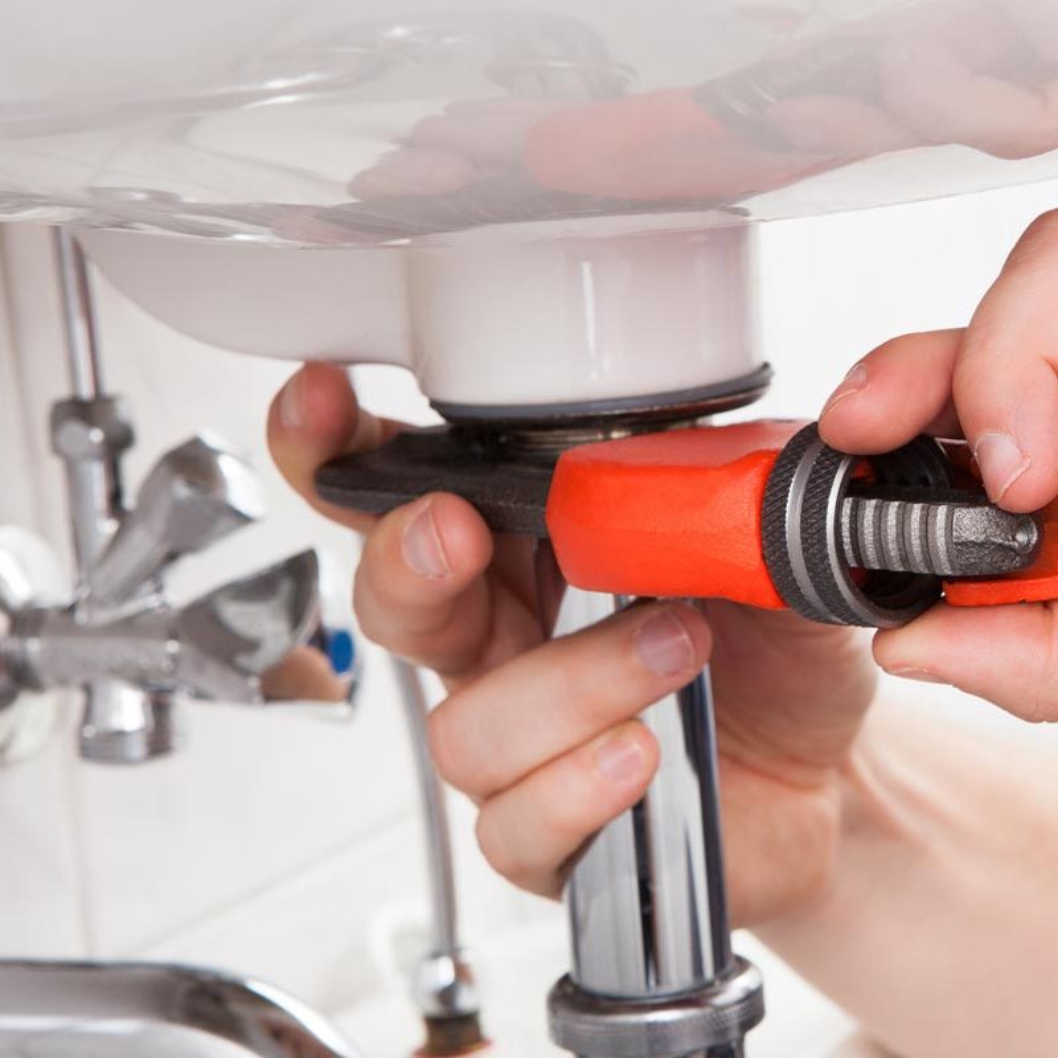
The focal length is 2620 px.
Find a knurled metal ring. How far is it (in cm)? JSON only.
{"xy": [823, 529], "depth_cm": 53.2}
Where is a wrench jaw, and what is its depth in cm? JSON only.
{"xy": [717, 515], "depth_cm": 54.5}
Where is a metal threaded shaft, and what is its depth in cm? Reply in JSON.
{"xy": [935, 536], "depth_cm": 52.7}
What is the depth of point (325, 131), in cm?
46.0
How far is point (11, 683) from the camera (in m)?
0.78
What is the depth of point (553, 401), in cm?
57.7
